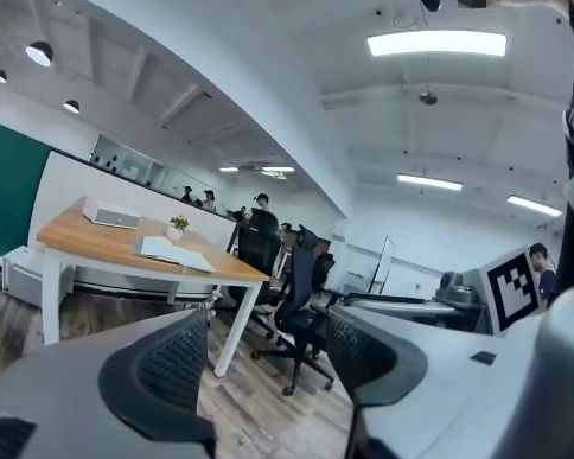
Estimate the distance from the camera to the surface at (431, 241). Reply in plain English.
Depth: 12.9 ft.

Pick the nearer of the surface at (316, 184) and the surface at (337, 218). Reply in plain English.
The surface at (316, 184) is nearer.

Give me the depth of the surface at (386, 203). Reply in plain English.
15.4 ft, roughly.

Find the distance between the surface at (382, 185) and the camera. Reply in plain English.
That's 15.8 ft.

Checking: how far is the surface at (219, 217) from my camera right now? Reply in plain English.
That's 6.0 ft.

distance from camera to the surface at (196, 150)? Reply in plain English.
Approximately 18.9 ft.

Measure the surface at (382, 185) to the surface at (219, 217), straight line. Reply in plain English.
Best guess: 15.5 ft.

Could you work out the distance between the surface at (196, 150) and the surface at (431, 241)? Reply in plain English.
Roughly 25.8 ft.

